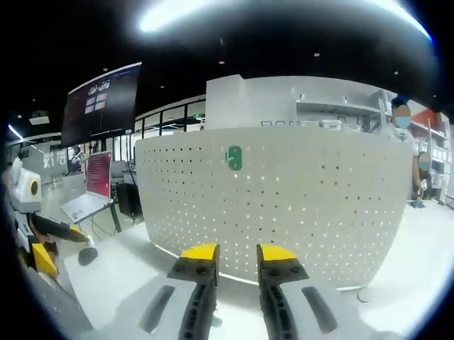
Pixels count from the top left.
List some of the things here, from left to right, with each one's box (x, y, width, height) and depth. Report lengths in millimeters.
black computer tower: [116, 183, 26, 36], 2149 mm
white pegboard: [137, 127, 275, 161], 216 mm
green plastic part: [226, 146, 16, 25], 273 mm
white shelf: [297, 100, 83, 16], 1815 mm

